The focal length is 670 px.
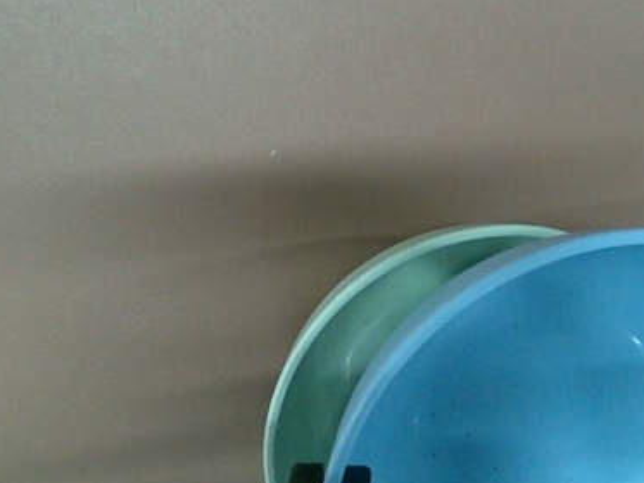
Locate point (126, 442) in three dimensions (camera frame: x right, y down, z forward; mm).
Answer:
(-70, 72, 244)

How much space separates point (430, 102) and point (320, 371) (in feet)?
0.32

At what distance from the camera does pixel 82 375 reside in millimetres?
236

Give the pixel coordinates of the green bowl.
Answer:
(370,333)

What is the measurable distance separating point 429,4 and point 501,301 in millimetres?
108

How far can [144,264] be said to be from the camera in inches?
9.02

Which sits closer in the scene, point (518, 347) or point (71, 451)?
point (518, 347)

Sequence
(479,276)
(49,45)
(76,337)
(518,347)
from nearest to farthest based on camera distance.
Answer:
(479,276) < (518,347) < (49,45) < (76,337)

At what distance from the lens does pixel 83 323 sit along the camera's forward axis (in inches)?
9.13

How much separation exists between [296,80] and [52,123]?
77 millimetres

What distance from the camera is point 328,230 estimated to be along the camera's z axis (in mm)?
233

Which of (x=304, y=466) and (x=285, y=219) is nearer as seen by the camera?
(x=304, y=466)

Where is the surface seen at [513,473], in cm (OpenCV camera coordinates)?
(5.2, 6.3, 17.6)

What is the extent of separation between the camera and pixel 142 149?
0.722 feet

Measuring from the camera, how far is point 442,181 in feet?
0.77

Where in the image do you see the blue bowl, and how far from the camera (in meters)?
(643, 428), 0.168 meters

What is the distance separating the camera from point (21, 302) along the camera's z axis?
0.23m

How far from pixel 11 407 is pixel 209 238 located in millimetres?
91

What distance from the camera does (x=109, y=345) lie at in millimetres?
235
